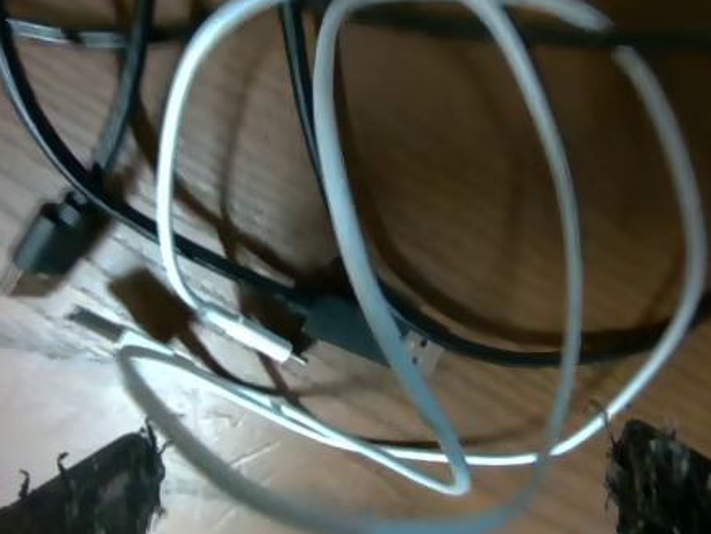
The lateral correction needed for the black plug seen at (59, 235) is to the left.
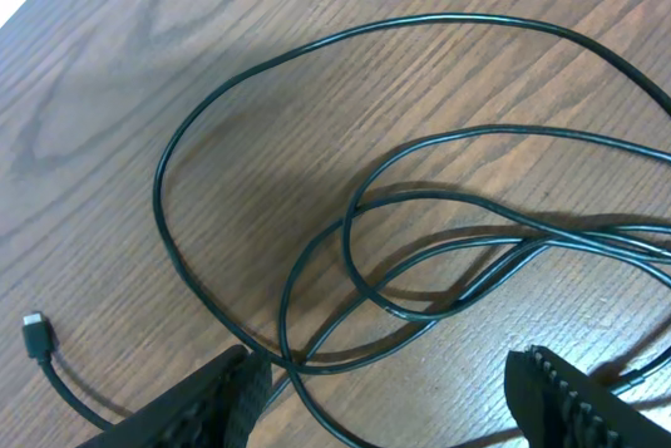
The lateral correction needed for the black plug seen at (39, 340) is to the left.
